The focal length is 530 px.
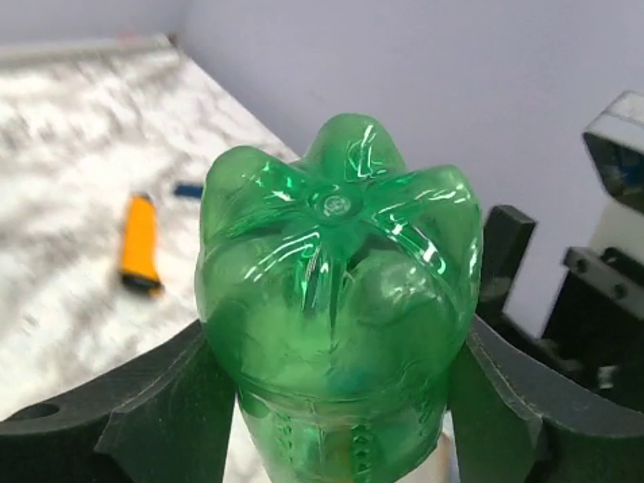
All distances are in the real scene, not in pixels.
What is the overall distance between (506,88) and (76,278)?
1.763 feet

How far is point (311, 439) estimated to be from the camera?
12.2 centimetres

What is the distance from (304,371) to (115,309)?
0.433 m

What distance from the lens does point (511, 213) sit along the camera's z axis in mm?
222

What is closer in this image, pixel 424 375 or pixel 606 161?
pixel 424 375

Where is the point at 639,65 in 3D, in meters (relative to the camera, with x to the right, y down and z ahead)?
(0.363, -0.202, 0.574)

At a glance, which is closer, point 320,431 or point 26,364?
point 320,431

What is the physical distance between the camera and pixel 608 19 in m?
0.573

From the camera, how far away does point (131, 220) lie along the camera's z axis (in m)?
0.553

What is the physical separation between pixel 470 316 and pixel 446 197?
2.7cm

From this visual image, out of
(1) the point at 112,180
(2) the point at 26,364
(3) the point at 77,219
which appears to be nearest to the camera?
(2) the point at 26,364

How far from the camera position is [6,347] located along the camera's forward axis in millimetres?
429

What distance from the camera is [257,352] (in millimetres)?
106

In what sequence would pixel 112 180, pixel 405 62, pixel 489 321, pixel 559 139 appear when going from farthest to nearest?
1. pixel 405 62
2. pixel 559 139
3. pixel 112 180
4. pixel 489 321

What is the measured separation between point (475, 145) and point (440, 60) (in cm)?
12.2

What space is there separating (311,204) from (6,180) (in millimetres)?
522

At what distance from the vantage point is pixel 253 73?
0.848 metres

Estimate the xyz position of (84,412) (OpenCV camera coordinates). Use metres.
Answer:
(-0.034, 0.024, 0.077)

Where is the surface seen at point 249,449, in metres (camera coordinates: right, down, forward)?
(-0.063, 0.182, 0.466)

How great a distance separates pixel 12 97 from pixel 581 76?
650 millimetres

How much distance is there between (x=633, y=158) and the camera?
0.559 feet

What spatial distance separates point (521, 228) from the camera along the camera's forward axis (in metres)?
0.216
